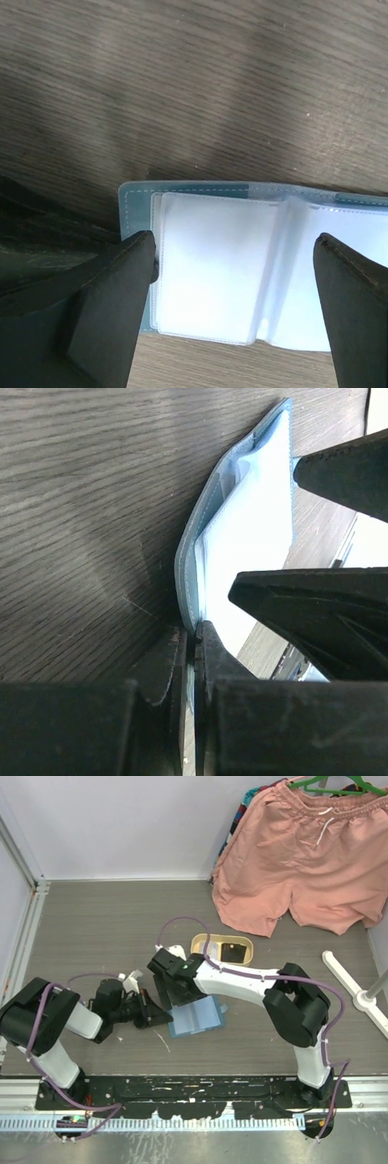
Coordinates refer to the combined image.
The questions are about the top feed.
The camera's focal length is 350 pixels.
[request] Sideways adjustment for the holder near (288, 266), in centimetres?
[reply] 2.8 to the right
